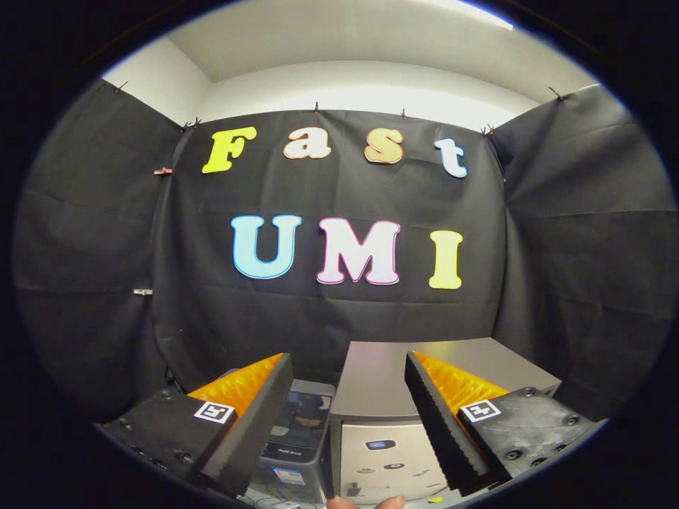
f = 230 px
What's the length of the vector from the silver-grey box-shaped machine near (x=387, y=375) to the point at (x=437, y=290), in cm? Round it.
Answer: Best guess: 72 centimeters.
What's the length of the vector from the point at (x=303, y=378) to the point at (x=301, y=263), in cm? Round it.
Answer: Best guess: 62 centimeters.
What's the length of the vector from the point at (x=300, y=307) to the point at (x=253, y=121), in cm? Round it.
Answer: Best guess: 121 centimeters.
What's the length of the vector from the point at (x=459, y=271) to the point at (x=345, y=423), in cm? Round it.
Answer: Best guess: 93 centimeters.
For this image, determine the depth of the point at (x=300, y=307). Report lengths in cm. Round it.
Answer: I'd say 97 centimeters.
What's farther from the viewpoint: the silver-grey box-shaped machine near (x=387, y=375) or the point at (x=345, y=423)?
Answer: My answer is the silver-grey box-shaped machine near (x=387, y=375).
